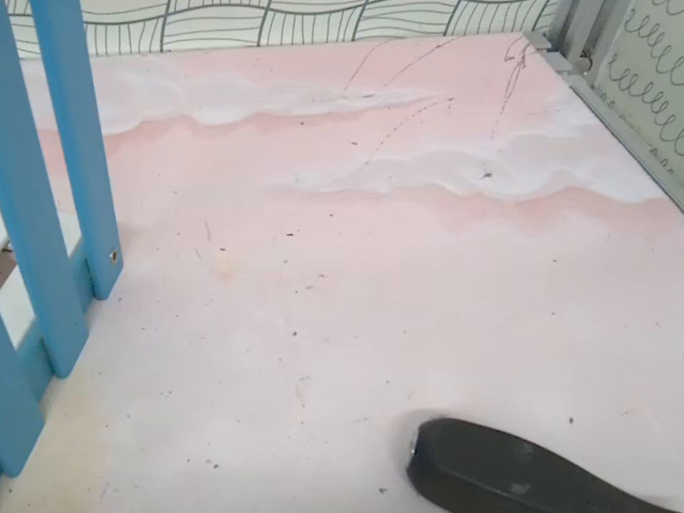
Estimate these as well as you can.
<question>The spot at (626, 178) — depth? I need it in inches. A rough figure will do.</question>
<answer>13 in.</answer>
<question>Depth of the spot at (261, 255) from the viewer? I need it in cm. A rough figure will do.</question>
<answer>26 cm.</answer>
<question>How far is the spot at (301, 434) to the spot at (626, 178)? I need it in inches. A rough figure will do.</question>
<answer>9 in.</answer>
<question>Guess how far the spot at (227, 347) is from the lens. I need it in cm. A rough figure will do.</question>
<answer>22 cm.</answer>
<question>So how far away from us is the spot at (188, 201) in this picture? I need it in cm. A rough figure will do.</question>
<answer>28 cm.</answer>
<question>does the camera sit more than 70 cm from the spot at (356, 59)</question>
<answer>Nope.</answer>
